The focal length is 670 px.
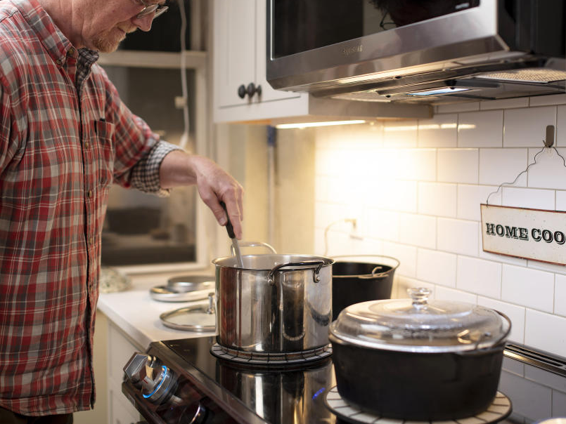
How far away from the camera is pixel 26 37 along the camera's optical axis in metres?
1.29

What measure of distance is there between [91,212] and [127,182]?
0.50m

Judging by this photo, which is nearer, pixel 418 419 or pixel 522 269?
pixel 418 419

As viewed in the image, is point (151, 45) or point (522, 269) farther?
point (151, 45)

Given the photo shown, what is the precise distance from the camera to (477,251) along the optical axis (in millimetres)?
1644

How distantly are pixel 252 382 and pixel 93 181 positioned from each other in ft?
1.79

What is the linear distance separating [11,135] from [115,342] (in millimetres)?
1005

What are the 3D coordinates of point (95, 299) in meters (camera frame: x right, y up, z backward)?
(-0.41, -0.19, -1.47)

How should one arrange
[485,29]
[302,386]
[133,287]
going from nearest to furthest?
[485,29] < [302,386] < [133,287]

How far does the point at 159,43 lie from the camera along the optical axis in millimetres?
2823

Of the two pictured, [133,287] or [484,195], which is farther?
[133,287]

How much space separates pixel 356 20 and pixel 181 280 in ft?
4.02

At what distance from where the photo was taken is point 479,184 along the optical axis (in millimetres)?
1625

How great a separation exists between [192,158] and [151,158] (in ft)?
0.54

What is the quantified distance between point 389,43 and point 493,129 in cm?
49

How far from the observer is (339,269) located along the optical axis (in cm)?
196

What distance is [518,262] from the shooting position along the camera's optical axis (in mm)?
1528

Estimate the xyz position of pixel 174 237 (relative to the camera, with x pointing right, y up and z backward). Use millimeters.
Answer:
(-477, -112, -2933)

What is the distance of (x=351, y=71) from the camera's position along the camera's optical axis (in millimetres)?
1347

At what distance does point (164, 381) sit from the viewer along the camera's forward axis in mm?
1361

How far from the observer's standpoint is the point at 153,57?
9.25 ft

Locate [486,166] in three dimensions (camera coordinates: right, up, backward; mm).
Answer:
(492, 111, -1603)

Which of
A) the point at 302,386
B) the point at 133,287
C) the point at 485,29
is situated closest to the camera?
the point at 485,29
